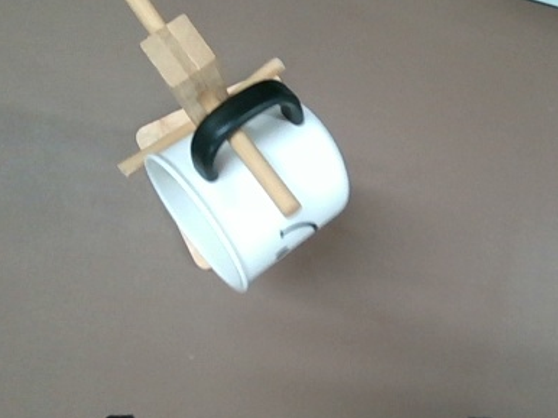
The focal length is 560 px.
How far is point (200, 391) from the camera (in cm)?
57.4
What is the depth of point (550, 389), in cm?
60.7
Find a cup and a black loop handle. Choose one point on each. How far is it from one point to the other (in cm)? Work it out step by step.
Cup: pixel (214, 200), depth ≈ 28.7 cm
Black loop handle: pixel (243, 106), depth ≈ 26.7 cm
Gap across the image ≈ 4.7 cm
Depth gap = 28.7 − 26.7 = 2.0 cm
Distance = √(gap across the image² + depth gap²) = √(4.7² + 2.0²) = 5.1 cm
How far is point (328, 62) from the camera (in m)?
0.602
